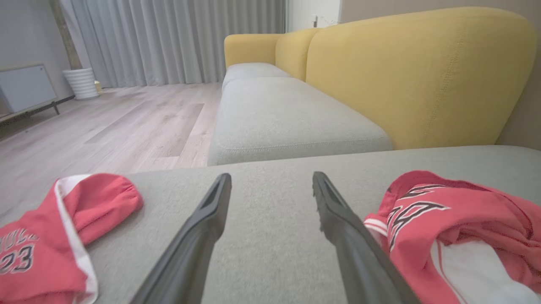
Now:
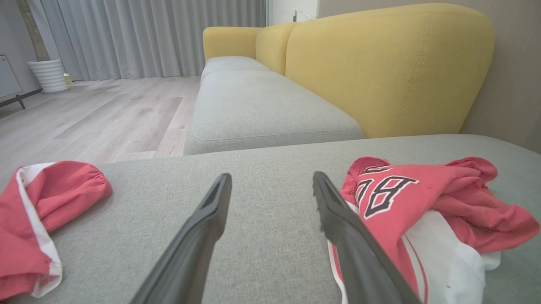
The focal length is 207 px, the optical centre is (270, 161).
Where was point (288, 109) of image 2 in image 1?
[312, 118]
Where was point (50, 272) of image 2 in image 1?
[87, 290]
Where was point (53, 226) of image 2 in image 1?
[88, 239]
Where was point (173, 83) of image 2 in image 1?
[195, 89]
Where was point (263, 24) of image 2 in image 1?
[283, 30]
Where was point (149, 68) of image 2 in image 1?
[173, 75]
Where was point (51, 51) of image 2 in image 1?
[83, 60]
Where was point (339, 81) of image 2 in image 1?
[364, 88]
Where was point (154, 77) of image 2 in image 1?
[177, 84]
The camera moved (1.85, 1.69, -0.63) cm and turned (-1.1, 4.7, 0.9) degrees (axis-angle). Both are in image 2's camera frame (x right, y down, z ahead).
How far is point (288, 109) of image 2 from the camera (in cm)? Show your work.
Match in image 1: (312, 118)
Lens distortion: small
Corrected for the turn = (312, 118) rotated by (1.1, -4.7, -0.9) degrees = (294, 114)
Disparity in x = 294 − 288 = 6 px, too small to triangulate
Estimated depth ≈ 67.9 cm
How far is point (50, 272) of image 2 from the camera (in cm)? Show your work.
Match in image 1: (87, 290)
Lens distortion: too large to triangulate
Estimated depth ≈ 17.7 cm
